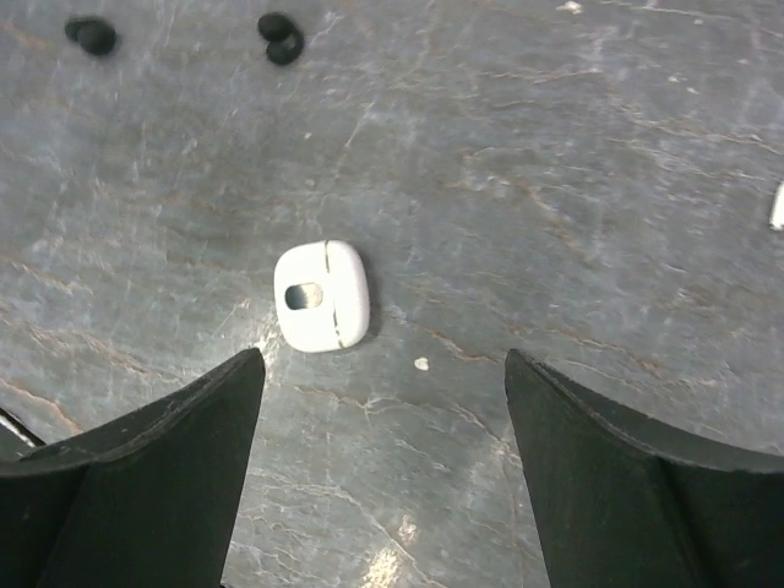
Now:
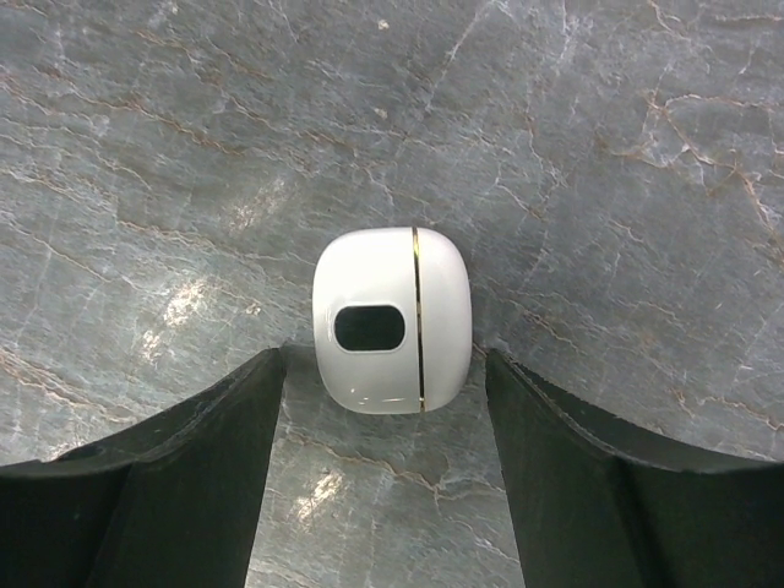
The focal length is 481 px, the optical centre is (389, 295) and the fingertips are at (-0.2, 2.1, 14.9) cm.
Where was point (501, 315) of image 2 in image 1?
[393, 290]
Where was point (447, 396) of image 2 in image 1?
[356, 336]
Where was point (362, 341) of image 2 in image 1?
[300, 304]
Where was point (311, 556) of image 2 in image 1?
[290, 462]
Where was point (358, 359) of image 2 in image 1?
[298, 315]
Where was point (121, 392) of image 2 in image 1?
[170, 364]
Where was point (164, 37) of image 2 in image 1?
[191, 158]
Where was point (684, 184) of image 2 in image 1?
[493, 198]
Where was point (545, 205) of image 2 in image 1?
[412, 221]
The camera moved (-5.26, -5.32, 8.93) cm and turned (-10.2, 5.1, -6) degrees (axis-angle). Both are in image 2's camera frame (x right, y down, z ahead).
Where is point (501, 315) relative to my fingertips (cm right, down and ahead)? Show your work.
Match in image 1: (393, 290)
Lens distortion: small
Corrected for the turn = (393, 290) rotated by (10.2, -5.1, 6) degrees = (355, 201)
Shift in x = 355 − 501 = -146 px
Pixels from centre = 355 − 389 = -34 px
Depth = (focal length × move right − pixels from centre × move ahead) ÷ shift = (481 × (-5.26) − (-34) × 8.93) ÷ (-146) = (-2530.06 − (-303.62)) ÷ (-146) = -2226.44 ÷ (-146) = 15.2 cm
Right of the camera = (x − centre x) × depth ÷ focal length = (501 − 389) × 15.2 ÷ 481 = 3.5 cm
Down from the camera = (y − centre y) × depth ÷ focal length = (315 − 295) × 15.2 ÷ 481 = 0.6 cm
From the fingertips = (right, down, depth) − fingertips = (3.5, 0.6, 15.2) − (-0.2, 2.1, 14.9) = (3.7, -1.5, 0.3) cm
If I closed now, would that point be between the fingertips? maybe
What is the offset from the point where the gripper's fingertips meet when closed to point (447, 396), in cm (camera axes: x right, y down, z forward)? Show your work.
Match in image 1: (356, 336)
Lens distortion: small
Corrected for the turn = (356, 336) rotated by (10.2, -5.1, 6) degrees = (313, 244)
Shift in y = 244 − 396 = -152 px
Pixels from centre = 244 − 295 = -51 px
Depth = (focal length × move down − pixels from centre × move ahead) ÷ shift = (481 × (-5.32) − (-51) × 8.93) ÷ (-152) = (-2558.92 − (-455.43)) ÷ (-152) = -2103.49 ÷ (-152) = 13.8 cm
Right of the camera = (x − centre x) × depth ÷ focal length = (447 − 389) × 13.8 ÷ 481 = 1.7 cm
Down from the camera = (y − centre y) × depth ÷ focal length = (396 − 295) × 13.8 ÷ 481 = 2.9 cm
From the fingertips = (right, down, depth) − fingertips = (1.7, 2.9, 13.8) − (-0.2, 2.1, 14.9) = (1.9, 0.8, -1.1) cm
If I closed now, would that point be between the fingertips? yes
